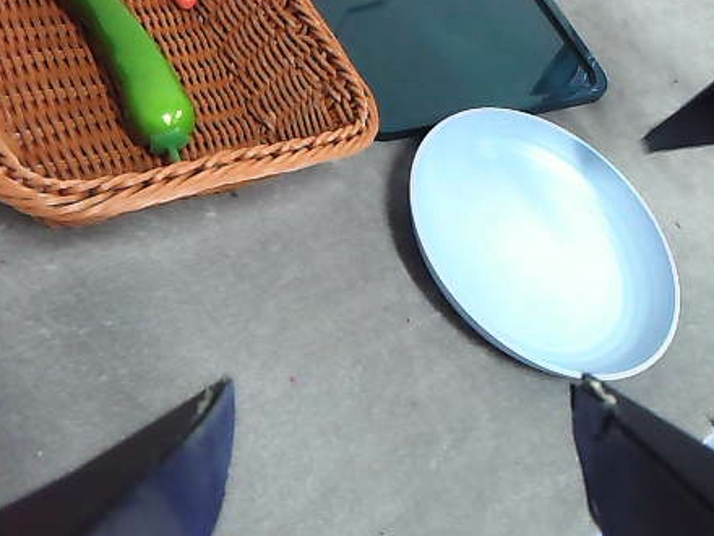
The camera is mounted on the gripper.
Q1. What would it take, sideways and vertically, for the arm to point at the wicker basket located at (21, 85)?
A1. Left: 19.0 cm, up: 2.1 cm.

Q2. Estimate the left/right move needed to align the gripper with the pepper located at (158, 106).
A2. Left: 11.9 cm.

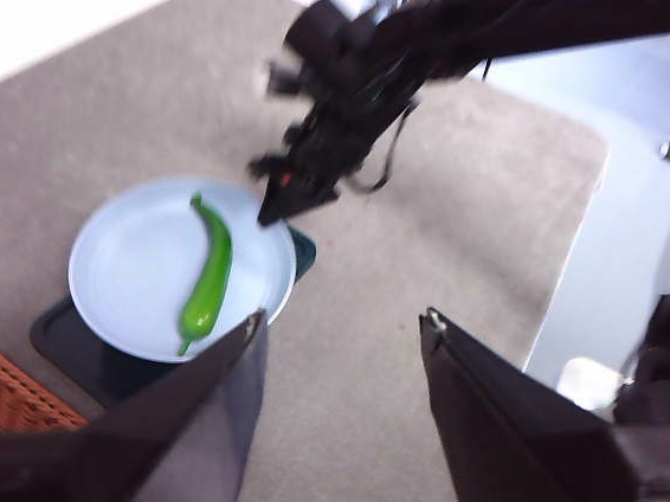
Q3. What would it take, sideways and vertically, for the arm to point at the wicker basket located at (12, 401)?
A3. Left: 26.2 cm, down: 21.1 cm.

Q4. Estimate the left/right move needed to align the gripper with the pepper located at (201, 309).
A4. Left: 14.3 cm.

